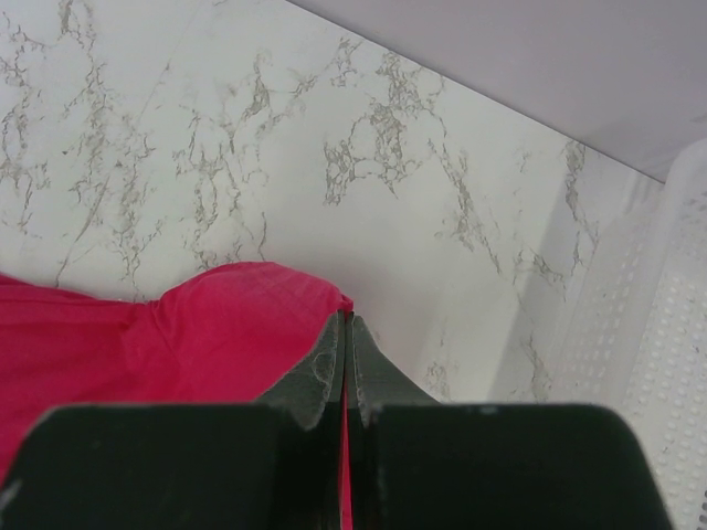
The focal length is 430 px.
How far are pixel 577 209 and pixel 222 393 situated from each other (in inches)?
12.21

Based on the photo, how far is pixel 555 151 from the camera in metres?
0.358

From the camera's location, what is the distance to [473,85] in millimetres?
350

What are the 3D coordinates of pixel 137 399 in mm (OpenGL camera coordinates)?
(-146, -91, -292)

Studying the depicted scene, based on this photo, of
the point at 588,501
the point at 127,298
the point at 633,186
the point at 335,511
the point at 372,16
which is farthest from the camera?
the point at 633,186

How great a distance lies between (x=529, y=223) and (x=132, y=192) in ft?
0.997

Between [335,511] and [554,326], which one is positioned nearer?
[335,511]

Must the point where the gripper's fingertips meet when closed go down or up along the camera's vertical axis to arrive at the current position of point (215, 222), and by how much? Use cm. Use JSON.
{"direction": "up", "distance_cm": 5.2}

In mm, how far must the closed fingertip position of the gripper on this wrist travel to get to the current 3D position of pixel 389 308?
178

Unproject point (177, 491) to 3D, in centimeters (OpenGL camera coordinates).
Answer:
(-1.2, -1.6, -3.0)

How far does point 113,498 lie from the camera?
0.030 meters

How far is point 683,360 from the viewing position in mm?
352

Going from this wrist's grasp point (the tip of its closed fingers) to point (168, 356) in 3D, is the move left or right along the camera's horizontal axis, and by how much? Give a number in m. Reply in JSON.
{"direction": "left", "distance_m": 0.124}

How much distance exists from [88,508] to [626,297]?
29.0 cm

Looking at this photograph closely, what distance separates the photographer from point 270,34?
0.333 m

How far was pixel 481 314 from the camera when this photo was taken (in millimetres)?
334

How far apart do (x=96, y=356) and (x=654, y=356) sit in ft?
1.396

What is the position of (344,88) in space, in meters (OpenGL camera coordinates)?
(-0.006, 0.139, -0.337)

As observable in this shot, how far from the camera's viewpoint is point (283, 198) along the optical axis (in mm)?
321

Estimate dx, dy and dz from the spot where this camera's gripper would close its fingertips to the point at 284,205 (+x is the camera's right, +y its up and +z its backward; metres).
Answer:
(-0.048, 0.065, -0.172)

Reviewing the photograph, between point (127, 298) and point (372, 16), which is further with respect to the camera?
point (372, 16)

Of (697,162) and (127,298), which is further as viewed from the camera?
(127,298)

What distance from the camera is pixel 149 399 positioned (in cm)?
29.3

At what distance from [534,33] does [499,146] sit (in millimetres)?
91

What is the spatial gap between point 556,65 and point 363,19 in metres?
0.145

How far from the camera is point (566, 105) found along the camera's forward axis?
328 mm

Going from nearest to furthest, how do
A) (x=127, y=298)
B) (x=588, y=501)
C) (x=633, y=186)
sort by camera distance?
(x=588, y=501), (x=127, y=298), (x=633, y=186)
